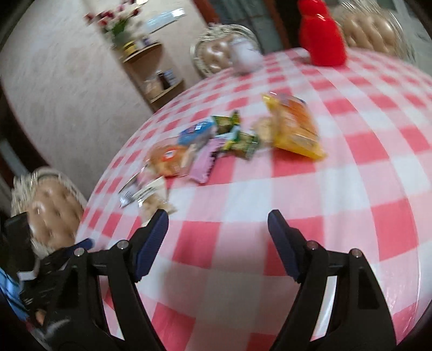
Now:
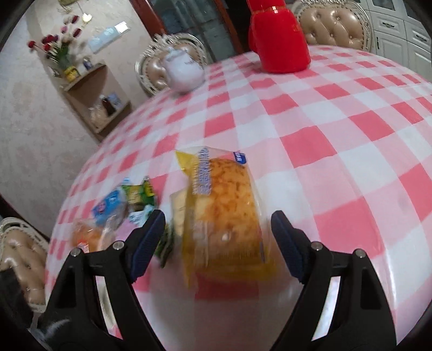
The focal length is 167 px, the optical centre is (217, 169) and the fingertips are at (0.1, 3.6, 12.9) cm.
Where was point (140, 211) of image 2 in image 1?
[227, 133]
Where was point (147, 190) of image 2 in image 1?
[235, 119]
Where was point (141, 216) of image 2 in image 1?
[229, 135]
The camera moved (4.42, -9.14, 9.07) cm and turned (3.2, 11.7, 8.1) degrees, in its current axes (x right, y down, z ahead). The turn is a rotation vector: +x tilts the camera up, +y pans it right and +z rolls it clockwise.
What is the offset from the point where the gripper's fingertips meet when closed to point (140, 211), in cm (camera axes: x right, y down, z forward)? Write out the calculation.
Same point in image 1: (227, 133)
Lens distortion: too large to triangulate
Estimated depth ≈ 17.5 cm
Right of the camera ≈ -9.0 cm
Down from the camera ≈ 5.0 cm
From the fingertips = (right, down, depth) − fingertips = (-9.0, 5.0, 17.5) − (0.1, 3.6, 12.9) = (-9.1, 1.4, 4.6) cm
Is that point where the fingertips would close? no
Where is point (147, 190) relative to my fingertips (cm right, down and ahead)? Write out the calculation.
Same point in image 1: (235, 119)
Lens distortion: too large to triangulate
Estimated depth ≈ 17.6 cm
Right of the camera ≈ -8.0 cm
Down from the camera ≈ 2.4 cm
From the fingertips = (right, down, depth) − fingertips = (-8.0, 2.4, 17.6) − (0.1, 3.6, 12.9) = (-8.1, -1.2, 4.7) cm
Is that point where the fingertips would close? no
